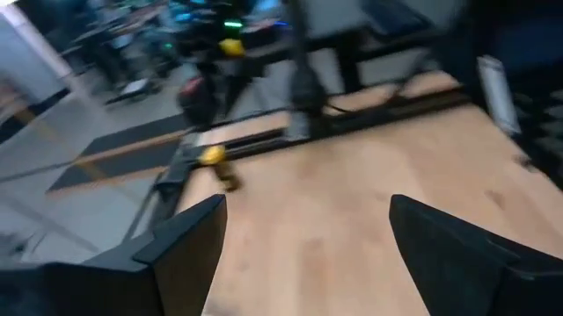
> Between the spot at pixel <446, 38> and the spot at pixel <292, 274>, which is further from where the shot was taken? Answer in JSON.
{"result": "spot at pixel <446, 38>"}
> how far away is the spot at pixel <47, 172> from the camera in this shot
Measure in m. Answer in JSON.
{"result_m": 3.46}
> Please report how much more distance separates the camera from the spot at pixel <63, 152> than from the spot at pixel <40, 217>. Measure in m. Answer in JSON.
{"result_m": 1.03}
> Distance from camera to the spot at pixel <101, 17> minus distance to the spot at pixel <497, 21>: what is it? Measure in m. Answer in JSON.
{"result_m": 4.18}
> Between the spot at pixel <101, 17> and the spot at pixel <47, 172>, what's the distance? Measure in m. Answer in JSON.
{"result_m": 2.86}
